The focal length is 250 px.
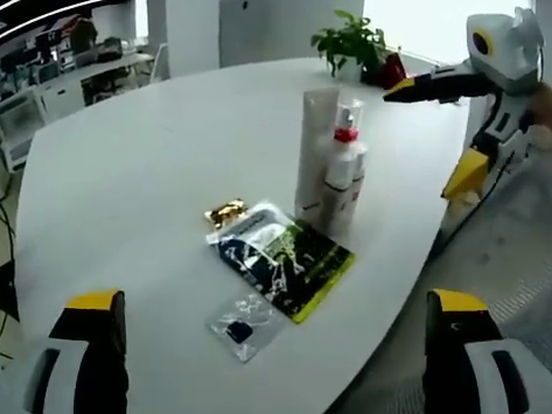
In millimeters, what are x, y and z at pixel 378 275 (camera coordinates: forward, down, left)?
(285, 89, -128)

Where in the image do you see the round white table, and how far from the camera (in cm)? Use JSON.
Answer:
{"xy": [120, 172], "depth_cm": 42.2}

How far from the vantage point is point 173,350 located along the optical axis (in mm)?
207

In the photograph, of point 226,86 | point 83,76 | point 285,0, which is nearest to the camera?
point 226,86

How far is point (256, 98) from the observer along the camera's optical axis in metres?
0.752

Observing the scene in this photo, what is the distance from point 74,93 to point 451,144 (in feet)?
8.302

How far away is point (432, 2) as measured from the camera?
1331mm

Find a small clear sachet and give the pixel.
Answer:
(246,324)

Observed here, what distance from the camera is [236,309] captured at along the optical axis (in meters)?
0.250

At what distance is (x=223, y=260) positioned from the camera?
295 mm

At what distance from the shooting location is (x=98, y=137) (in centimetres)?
53.9

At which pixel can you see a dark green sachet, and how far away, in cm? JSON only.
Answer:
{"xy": [284, 253], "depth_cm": 30.6}

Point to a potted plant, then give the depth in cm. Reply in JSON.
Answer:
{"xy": [353, 43], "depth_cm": 87.5}

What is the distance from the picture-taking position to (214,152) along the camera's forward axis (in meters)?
0.485

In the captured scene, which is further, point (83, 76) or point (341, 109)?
point (83, 76)

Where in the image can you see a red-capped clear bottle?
[343, 149]

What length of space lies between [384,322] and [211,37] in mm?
3260

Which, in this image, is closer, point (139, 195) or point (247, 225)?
point (247, 225)

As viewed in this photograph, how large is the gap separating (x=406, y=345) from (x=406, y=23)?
2.633 meters

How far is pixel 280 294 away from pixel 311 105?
0.204 meters

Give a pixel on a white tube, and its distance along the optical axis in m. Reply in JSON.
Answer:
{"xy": [316, 144], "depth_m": 0.264}

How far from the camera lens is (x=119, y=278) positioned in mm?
260

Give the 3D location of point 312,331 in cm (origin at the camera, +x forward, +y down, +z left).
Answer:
(23.5, 13.2, -3.7)
